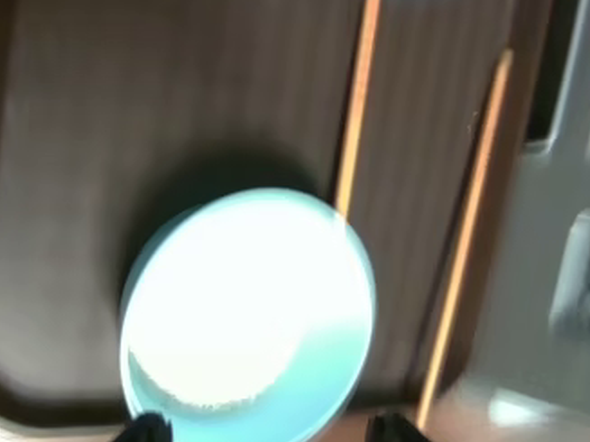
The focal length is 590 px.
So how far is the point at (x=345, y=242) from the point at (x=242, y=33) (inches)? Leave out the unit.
4.7
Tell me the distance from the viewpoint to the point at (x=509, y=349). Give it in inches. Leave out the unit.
14.3
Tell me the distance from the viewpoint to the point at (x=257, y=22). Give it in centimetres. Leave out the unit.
27.8
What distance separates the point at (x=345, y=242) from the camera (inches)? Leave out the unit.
12.3
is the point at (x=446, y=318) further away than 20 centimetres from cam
Yes
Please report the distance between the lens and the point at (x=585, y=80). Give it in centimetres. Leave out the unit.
34.1
